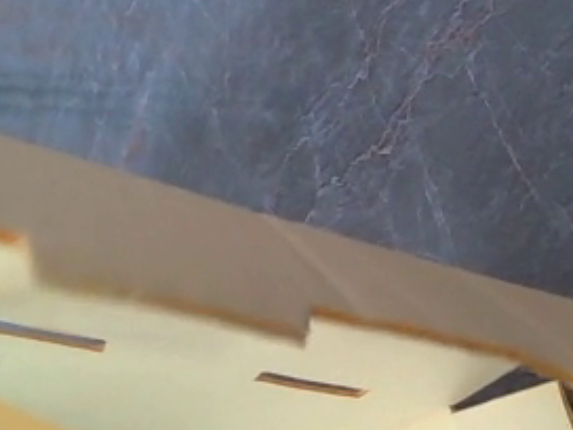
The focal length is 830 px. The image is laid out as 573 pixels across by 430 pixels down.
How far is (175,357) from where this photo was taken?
13.6 centimetres

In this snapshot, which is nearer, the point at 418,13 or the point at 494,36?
the point at 494,36

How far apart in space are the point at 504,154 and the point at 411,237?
0.033 meters

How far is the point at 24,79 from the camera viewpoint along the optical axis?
47.9 centimetres

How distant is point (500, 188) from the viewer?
0.147 m

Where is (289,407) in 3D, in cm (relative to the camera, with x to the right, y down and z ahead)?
(0.1, 3.4, 15.2)

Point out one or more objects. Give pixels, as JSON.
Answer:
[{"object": "paper box", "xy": [182, 241]}]

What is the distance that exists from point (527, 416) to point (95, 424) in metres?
0.076

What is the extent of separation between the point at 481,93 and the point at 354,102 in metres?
0.043

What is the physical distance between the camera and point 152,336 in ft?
0.426

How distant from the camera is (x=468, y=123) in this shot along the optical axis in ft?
0.504

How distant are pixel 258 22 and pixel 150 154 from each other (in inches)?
3.66

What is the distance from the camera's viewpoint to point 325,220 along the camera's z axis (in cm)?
20.1

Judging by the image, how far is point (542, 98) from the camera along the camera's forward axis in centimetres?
13.6

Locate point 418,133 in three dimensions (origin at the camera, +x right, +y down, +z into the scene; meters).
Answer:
(0.027, -0.017, 0.168)

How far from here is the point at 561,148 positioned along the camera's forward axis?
13.3 cm

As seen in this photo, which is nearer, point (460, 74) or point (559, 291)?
point (559, 291)
